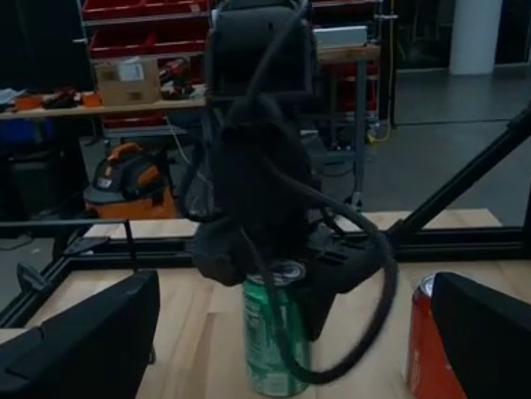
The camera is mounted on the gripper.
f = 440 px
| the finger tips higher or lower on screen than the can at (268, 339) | Higher. |
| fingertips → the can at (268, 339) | 0.296 m. |
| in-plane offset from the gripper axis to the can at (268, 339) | 0.003 m to the left / 0.180 m down. |
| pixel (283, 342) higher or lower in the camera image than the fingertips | Lower. |
